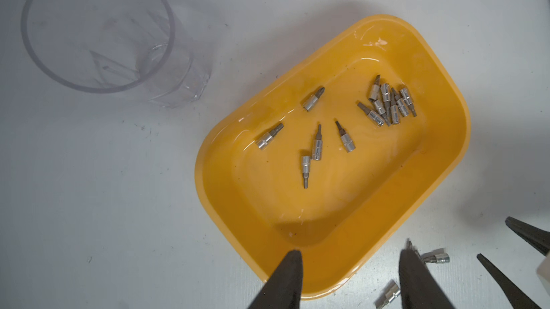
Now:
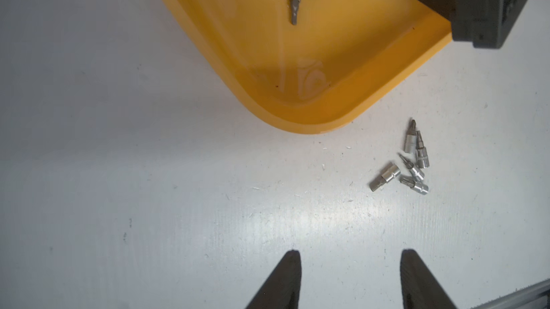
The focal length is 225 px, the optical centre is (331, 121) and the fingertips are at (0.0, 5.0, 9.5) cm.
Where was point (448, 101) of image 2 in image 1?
[442, 217]
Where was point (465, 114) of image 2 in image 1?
[462, 227]
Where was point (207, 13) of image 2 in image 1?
[246, 195]
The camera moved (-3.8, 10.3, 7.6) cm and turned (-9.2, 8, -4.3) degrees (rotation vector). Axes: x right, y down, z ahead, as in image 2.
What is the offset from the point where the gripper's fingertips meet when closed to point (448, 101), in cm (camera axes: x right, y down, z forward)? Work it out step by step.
Same point in image 1: (442, 217)
Lens distortion: small, but non-square pixels can throw off triangulation
Depth by eye ≈ 26.2 cm
Right of the camera = (x - centre x) * depth / focal length = (448 - 331) * 26.2 / 225 = 13.6 cm
Down from the camera = (y - centre y) * depth / focal length = (101 - 121) * 26.2 / 225 = -2.3 cm
From the fingertips = (right, down, depth) - fingertips = (13.6, -2.3, 26.2) - (0.0, 5.0, 9.5) = (13.6, -7.3, 16.7) cm
If I closed now, would that point be between the fingertips? no
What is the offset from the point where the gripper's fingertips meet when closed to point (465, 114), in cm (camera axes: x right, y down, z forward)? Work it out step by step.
Same point in image 1: (462, 227)
Lens distortion: small, but non-square pixels can throw off triangulation
Depth by eye ≈ 27.3 cm
Right of the camera = (x - centre x) * depth / focal length = (465 - 331) * 27.3 / 225 = 16.3 cm
Down from the camera = (y - centre y) * depth / focal length = (114 - 121) * 27.3 / 225 = -0.8 cm
From the fingertips = (right, down, depth) - fingertips = (16.3, -0.8, 27.3) - (0.0, 5.0, 9.5) = (16.3, -5.8, 17.8) cm
If I closed now, would that point be between the fingertips? no
